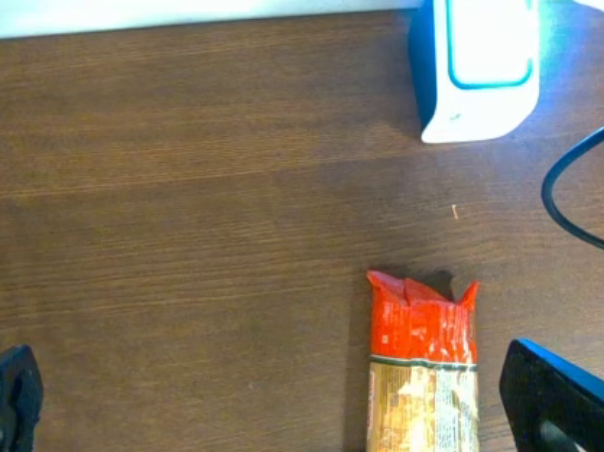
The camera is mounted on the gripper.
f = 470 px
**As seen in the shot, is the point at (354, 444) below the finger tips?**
yes

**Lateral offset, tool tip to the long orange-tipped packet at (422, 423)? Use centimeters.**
10.9 to the right

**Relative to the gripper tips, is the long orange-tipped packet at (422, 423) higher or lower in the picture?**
lower

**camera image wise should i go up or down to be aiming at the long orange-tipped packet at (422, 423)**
down

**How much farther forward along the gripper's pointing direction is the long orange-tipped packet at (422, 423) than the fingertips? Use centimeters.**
16.8

